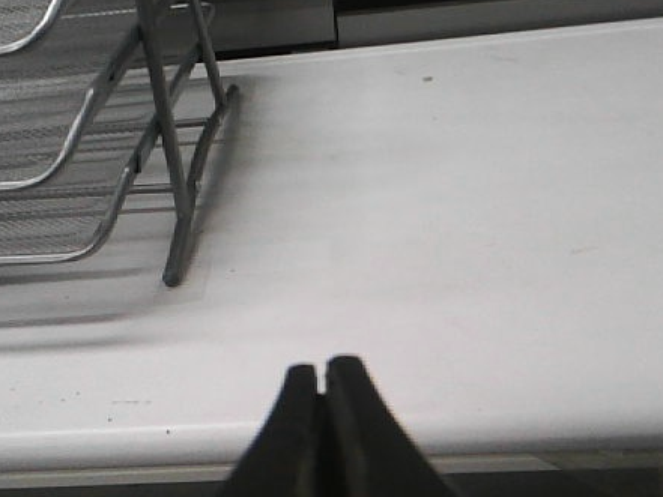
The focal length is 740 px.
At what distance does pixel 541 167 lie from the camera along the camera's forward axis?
51.4 cm

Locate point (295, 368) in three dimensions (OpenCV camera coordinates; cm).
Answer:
(-0.5, 1.8, 11.2)

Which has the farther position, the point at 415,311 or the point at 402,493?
the point at 415,311

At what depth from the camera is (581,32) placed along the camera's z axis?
2.275 ft

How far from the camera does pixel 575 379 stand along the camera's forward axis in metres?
0.36

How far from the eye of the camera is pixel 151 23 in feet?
1.45

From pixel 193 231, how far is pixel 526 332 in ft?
0.75

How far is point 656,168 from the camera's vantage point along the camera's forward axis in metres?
0.50

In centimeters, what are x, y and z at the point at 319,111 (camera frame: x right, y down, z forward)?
(-1.0, -11.6, 62.0)

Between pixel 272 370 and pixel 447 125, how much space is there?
278mm

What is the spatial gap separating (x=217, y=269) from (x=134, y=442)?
12.8 centimetres

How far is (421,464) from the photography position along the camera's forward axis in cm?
8.3

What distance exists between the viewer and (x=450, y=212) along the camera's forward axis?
1.582 ft

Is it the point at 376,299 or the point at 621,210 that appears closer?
the point at 376,299

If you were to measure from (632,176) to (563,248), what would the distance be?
9.5cm

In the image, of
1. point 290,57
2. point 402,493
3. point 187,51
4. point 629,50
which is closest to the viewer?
point 402,493

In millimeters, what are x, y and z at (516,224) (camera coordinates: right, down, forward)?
(115, -15, 464)

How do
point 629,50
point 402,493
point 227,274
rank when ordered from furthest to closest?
point 629,50 → point 227,274 → point 402,493

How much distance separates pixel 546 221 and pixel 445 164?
0.313 feet

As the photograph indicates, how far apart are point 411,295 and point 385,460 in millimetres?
340

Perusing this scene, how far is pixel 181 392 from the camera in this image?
14.92 inches

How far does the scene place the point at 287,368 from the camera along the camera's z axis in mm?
373

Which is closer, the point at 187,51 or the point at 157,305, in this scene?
the point at 157,305
